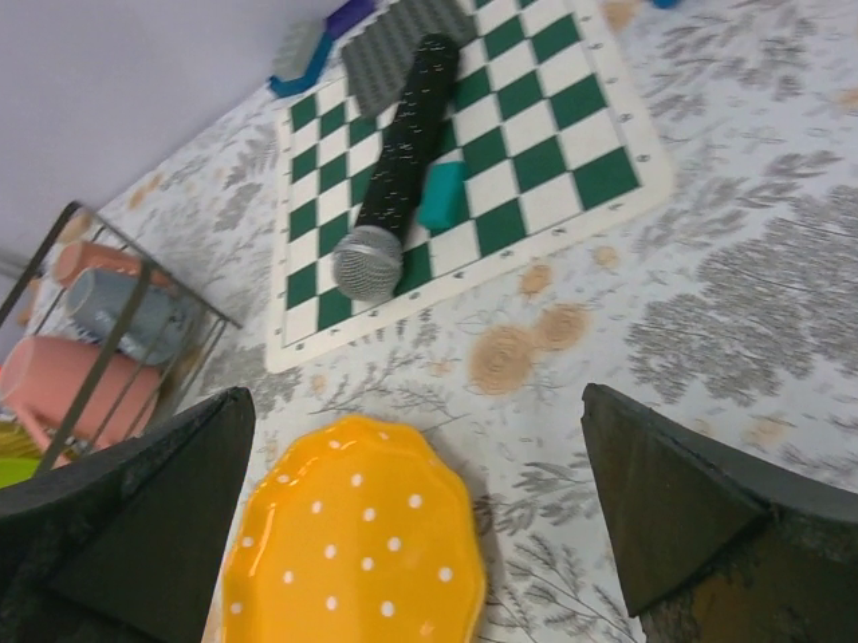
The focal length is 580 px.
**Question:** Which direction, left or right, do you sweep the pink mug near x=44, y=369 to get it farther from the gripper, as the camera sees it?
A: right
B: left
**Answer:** B: left

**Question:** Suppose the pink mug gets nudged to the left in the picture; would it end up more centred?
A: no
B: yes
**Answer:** A: no

